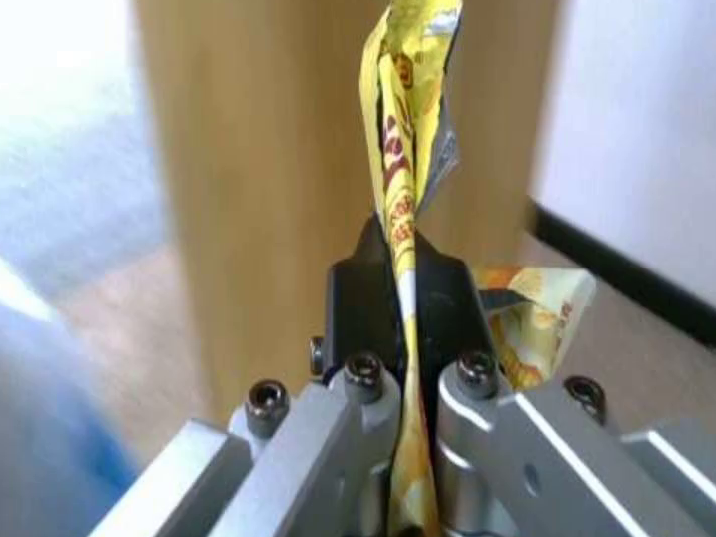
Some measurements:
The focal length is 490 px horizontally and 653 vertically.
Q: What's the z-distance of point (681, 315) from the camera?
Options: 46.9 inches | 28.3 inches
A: 28.3 inches
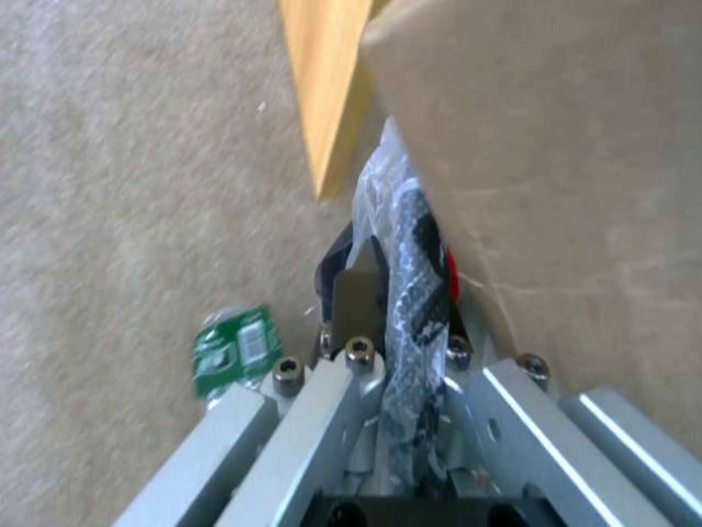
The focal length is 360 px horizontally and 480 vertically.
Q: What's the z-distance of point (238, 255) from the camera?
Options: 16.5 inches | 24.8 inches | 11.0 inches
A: 16.5 inches
